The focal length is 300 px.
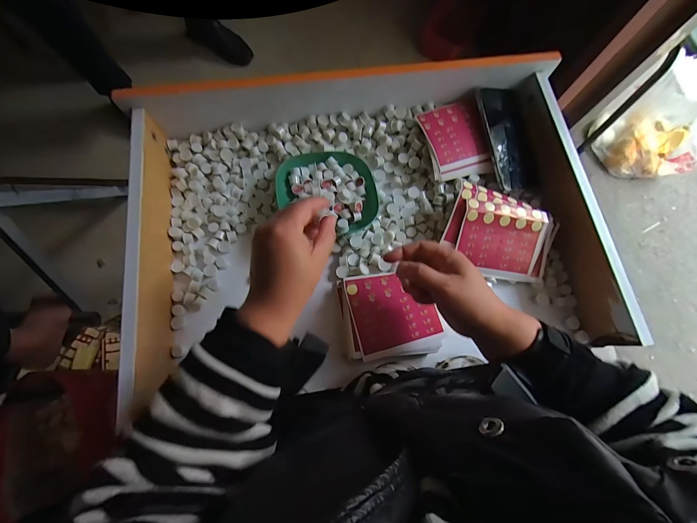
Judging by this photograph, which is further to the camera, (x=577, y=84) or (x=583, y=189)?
(x=577, y=84)

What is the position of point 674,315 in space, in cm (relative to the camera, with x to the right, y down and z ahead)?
(112.0, 18.6, 102.2)

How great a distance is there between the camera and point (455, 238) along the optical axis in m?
0.402

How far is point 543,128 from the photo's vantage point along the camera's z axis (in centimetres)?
42.9

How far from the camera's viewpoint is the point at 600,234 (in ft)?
1.217

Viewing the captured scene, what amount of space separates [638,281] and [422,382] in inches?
47.01

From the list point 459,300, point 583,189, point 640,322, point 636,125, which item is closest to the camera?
point 459,300

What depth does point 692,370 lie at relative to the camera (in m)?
1.028

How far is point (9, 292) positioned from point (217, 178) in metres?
1.032

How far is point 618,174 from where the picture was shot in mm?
1083

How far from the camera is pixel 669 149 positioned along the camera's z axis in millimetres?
1065

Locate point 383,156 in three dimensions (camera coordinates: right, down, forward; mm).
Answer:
(55, -165, 465)

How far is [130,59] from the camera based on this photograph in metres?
1.071

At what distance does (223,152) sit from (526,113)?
0.463 meters

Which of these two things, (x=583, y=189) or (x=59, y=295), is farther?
(x=59, y=295)

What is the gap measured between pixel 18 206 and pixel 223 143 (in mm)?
540

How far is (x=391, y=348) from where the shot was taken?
37.9cm

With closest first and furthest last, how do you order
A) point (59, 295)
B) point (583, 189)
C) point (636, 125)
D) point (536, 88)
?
point (583, 189)
point (536, 88)
point (59, 295)
point (636, 125)

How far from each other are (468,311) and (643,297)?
4.027 ft

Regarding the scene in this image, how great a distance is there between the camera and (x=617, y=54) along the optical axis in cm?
66.9

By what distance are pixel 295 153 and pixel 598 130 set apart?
112.1cm

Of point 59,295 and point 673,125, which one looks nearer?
point 59,295

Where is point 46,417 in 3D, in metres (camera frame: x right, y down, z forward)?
(-0.602, 0.310, 0.591)
